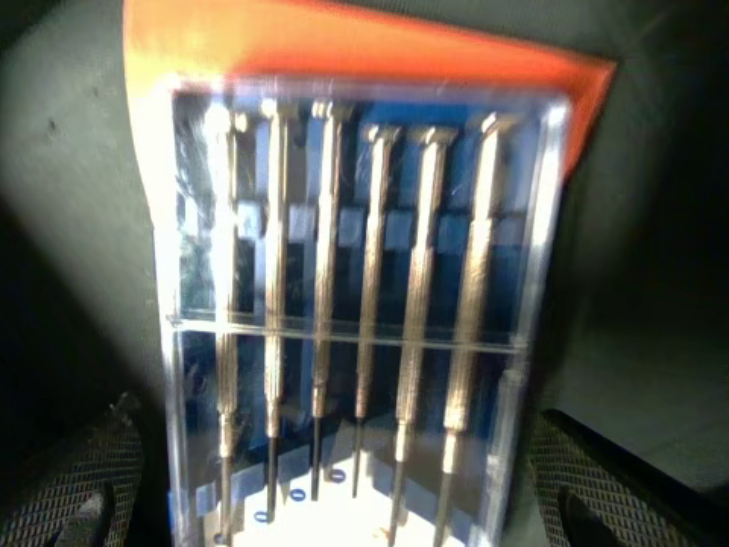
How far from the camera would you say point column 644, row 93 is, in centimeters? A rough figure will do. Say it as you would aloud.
Eleven centimetres

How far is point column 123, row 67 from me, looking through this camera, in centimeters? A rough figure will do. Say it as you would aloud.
Eleven centimetres

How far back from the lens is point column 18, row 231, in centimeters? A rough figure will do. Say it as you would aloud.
Twelve centimetres

